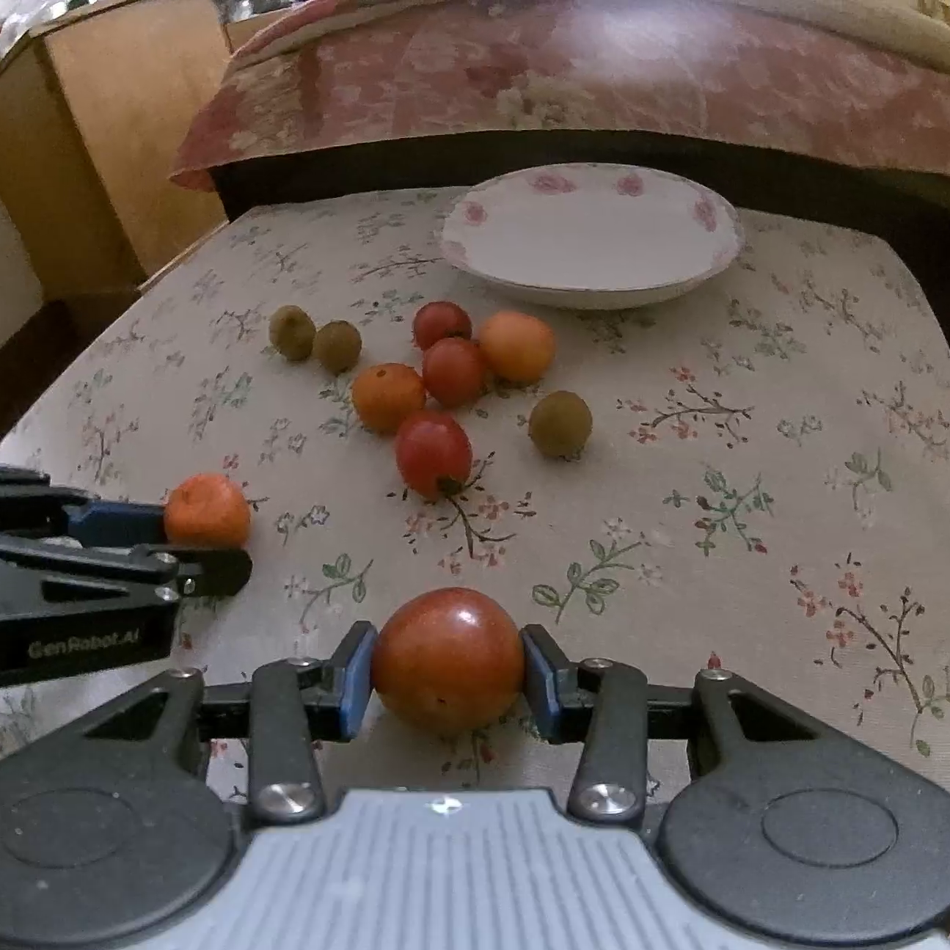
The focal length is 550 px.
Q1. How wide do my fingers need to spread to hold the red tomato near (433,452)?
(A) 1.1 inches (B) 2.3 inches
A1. A

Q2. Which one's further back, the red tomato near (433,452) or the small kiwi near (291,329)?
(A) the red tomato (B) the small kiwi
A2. B

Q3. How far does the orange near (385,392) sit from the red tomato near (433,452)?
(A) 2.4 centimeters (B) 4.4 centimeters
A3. B

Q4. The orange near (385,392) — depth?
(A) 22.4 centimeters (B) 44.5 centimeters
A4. A

